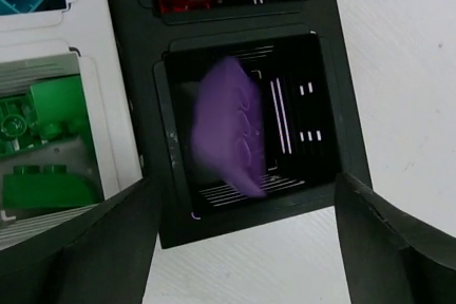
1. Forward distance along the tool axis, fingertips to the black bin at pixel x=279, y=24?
roughly 8.6 centimeters
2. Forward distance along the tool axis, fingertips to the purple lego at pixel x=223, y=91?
roughly 8.0 centimeters
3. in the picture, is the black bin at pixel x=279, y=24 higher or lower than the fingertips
higher
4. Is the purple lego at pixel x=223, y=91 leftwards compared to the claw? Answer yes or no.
yes
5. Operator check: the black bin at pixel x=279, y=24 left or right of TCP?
right
